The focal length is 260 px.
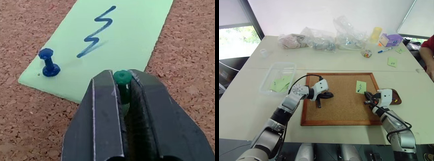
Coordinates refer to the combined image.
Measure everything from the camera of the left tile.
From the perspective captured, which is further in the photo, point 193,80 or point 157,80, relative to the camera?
point 193,80

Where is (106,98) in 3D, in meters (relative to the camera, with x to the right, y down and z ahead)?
(0.000, 0.005, 0.079)

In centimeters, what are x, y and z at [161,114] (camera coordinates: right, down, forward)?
(1.5, 0.9, 7.3)

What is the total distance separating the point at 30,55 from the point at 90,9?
44 mm

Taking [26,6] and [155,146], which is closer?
[155,146]

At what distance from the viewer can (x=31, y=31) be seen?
0.139 m

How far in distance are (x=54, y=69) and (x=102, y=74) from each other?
0.032m

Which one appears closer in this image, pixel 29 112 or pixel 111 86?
pixel 111 86

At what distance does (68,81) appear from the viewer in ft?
0.381

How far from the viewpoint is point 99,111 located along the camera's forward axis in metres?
0.074

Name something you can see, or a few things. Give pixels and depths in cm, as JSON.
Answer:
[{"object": "pale green square sticky note", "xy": [103, 40], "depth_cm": 13.0}, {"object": "small blue plastic pushpin", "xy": [48, 62], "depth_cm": 11.5}, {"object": "tiny green pushpin", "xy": [122, 78], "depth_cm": 9.7}]

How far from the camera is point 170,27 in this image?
5.17 inches

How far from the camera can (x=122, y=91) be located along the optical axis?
0.317 feet

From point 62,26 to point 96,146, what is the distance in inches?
3.59

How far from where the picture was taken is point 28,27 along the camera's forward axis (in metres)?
0.141

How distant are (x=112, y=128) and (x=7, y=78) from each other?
2.86 inches

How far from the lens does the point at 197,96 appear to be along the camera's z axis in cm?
10.6

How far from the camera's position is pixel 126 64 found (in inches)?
4.70
